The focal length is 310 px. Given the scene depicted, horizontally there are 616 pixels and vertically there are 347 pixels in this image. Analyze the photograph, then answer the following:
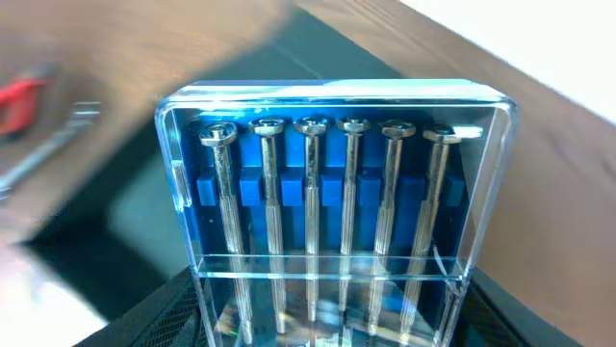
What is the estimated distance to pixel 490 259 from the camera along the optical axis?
379 mm

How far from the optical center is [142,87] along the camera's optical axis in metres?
0.404

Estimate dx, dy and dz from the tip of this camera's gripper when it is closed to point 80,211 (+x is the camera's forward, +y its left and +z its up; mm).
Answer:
(223, 230, -6)

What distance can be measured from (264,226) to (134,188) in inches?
13.68

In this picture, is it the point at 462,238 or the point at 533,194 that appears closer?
the point at 462,238

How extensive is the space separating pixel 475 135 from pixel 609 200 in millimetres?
507

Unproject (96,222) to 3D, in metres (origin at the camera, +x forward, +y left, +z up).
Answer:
(0.352, 0.237, -0.057)

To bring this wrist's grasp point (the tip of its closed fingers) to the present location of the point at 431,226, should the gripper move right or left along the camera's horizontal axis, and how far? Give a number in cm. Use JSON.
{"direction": "right", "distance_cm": 2.9}

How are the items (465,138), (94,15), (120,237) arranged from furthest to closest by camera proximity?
(94,15), (120,237), (465,138)

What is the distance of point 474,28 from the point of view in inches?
16.80

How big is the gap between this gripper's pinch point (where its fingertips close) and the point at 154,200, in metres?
0.323

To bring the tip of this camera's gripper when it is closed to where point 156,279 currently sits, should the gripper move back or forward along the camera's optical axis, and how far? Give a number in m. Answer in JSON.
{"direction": "forward", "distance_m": 0.250}

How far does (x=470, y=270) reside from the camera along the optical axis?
0.070 m

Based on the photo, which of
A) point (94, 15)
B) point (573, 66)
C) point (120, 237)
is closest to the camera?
point (120, 237)

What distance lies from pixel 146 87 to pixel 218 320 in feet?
1.315

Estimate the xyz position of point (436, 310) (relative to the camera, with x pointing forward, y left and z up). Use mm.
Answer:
(74, -31, -33)

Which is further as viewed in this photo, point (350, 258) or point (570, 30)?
point (570, 30)

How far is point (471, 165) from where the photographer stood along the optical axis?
0.213 feet

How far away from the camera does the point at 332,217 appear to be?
74 mm

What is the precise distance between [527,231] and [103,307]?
49.4cm

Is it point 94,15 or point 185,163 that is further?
point 94,15

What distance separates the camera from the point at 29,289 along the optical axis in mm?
334

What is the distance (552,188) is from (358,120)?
46.8cm

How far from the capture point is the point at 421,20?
1.506ft

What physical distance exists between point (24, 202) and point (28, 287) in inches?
3.75

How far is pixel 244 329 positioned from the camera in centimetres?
8.5

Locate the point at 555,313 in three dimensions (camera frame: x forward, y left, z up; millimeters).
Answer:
(368, -298, -168)
